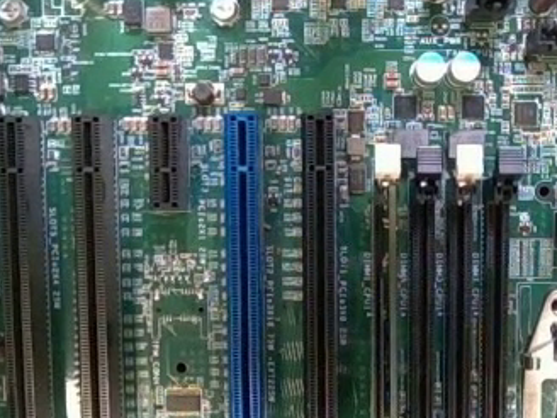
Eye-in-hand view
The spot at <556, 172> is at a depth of 18cm.
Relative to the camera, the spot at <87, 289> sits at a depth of 19cm.
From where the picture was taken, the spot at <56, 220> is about 19cm away.
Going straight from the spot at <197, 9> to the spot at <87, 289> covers 8cm.
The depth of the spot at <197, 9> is 19cm.
